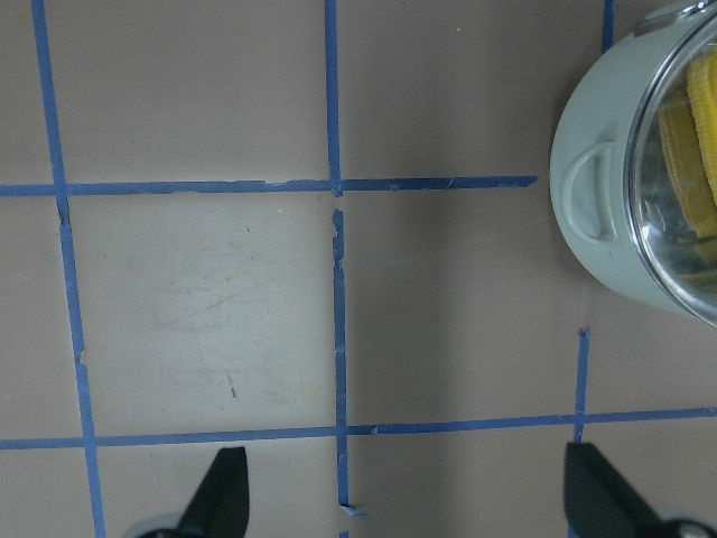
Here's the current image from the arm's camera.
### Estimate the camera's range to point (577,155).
~15.8 inches.

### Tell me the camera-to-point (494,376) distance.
~20.0 inches.

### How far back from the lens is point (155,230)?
~18.1 inches.

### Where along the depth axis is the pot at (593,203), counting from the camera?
~15.0 inches.

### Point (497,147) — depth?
~18.3 inches.

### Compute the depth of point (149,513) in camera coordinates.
~20.1 inches.

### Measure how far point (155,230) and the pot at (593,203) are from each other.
~14.3 inches.

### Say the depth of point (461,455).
~20.6 inches.

